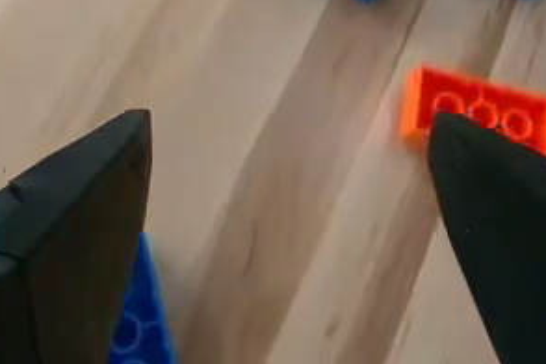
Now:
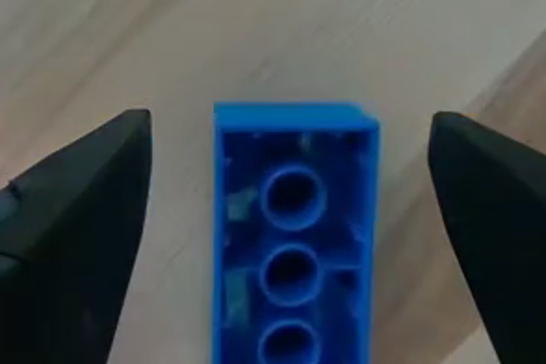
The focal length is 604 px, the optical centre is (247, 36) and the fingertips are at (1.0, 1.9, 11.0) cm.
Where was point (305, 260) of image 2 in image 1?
[133, 317]
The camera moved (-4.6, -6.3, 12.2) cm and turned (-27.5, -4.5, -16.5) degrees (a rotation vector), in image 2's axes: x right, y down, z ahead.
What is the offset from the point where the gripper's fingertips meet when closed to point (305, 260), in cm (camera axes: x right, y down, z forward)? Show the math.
In image 1: (133, 317)
Lens distortion: small
Without the rotation = (133, 317) rotated by (27.5, 4.5, 16.5) degrees = (161, -21)
Parallax in y = -21 - 260 = -281 px
Pixels from centre = -21 - 36 = -57 px
Depth = (focal length · move down - pixels from centre · move ahead) / parallax = (604 · (-6.3) - (-57) · 12.2) / (-281) = (-3805.2 - (-695.4)) / (-281) = -3109.8 / (-281) = 11.1 cm
Right of the camera = (x - centre x) · depth / focal length = (305 - 247) · 11.1 / 604 = 1.1 cm
Down from the camera = (y - centre y) · depth / focal length = (260 - 36) · 11.1 / 604 = 4.1 cm
Offset = (right, down, depth) - fingertips = (1.1, 4.1, 11.1) - (1.0, 1.9, 11.0) = (0.1, 2.2, 0.1) cm
Between the fingers? no
